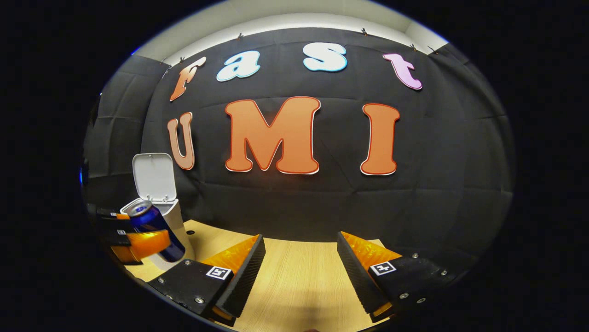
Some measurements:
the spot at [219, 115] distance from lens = 0.521 meters
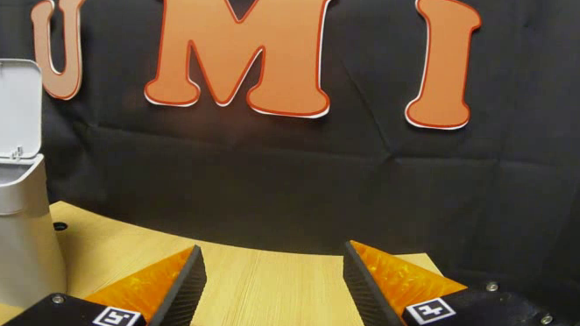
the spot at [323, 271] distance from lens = 0.603 meters
